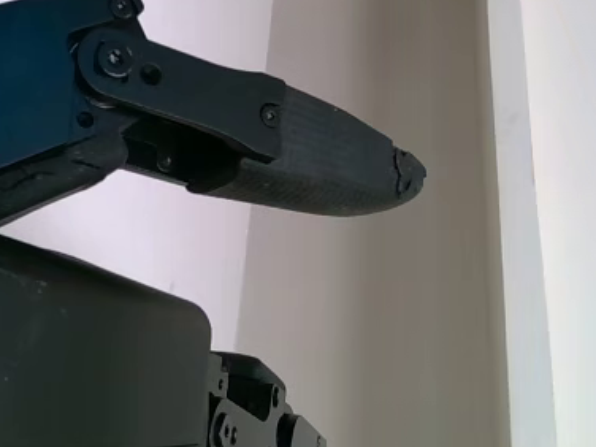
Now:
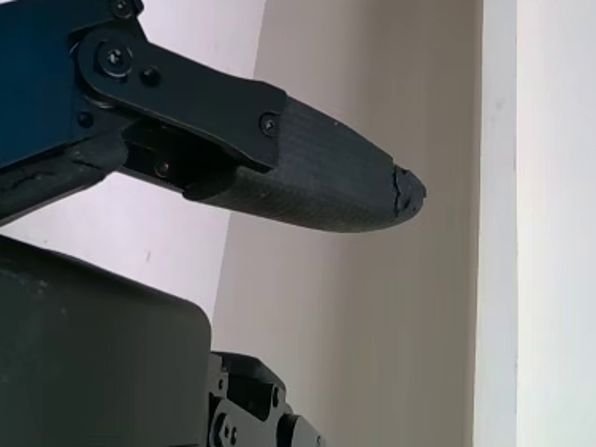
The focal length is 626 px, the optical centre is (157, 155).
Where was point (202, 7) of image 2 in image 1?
[214, 30]
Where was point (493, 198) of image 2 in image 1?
[520, 211]
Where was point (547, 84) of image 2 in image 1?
[561, 94]
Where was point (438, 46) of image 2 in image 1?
[448, 61]
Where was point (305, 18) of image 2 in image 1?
[312, 38]
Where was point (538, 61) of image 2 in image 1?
[549, 71]
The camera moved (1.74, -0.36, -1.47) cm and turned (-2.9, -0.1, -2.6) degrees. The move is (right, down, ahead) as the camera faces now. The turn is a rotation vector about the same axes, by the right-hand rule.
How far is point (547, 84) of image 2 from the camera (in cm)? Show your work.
In image 1: (561, 94)
Lens distortion: small
With the camera's turn undone = (561, 94) rotated by (2.9, 0.1, 2.6) degrees = (568, 80)
Disparity in x = 568 - 547 = 21 px
Pixels from centre = 568 - 157 = 411 px
Depth = (focal length * move right - pixels from centre * move ahead) / disparity = (626 * 1.74 - 411 * (-1.47)) / 21 = (1089.24 - (-604.17)) / 21 = 1693.41 / 21 = 80.6 cm
